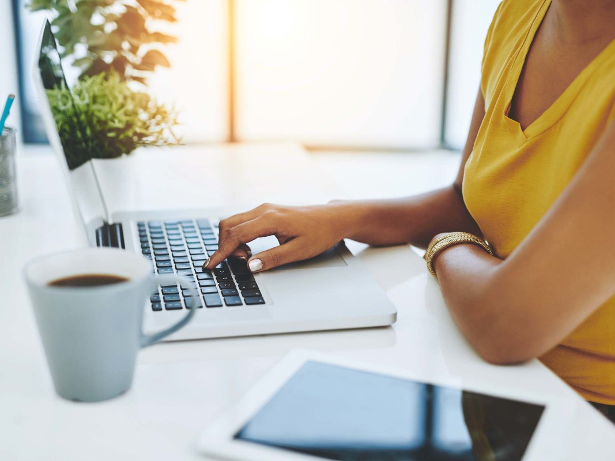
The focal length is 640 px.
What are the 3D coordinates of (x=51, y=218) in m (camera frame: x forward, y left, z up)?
(1.10, 0.45, 0.02)

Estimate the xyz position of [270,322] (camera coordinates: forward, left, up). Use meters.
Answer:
(0.65, 0.04, -0.09)

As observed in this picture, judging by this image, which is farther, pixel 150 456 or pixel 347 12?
pixel 347 12

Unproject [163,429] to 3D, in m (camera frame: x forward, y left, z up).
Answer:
(0.50, 0.11, -0.16)

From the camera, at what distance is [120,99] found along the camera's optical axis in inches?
45.0

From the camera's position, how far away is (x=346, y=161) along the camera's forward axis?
356 centimetres

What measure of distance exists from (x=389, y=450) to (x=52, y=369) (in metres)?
0.28

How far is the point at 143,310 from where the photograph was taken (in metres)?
0.53

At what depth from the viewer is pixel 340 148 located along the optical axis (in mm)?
3796

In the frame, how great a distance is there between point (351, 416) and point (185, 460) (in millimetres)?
134

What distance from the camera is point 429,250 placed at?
798 mm

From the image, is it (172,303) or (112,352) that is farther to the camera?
(172,303)

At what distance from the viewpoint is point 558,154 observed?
2.46 feet

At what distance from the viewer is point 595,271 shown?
585 mm

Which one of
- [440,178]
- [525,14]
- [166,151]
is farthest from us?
[440,178]

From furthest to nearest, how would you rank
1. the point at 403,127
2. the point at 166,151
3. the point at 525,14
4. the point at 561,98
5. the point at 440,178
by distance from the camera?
1. the point at 403,127
2. the point at 440,178
3. the point at 166,151
4. the point at 525,14
5. the point at 561,98

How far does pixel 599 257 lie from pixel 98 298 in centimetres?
44

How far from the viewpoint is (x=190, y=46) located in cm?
348

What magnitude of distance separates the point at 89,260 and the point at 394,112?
3.41 meters

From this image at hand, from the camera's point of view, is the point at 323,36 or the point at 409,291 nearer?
the point at 409,291

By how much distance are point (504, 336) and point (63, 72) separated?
821 millimetres

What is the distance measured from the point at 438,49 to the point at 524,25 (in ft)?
9.70

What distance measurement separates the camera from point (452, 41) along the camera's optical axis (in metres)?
3.74
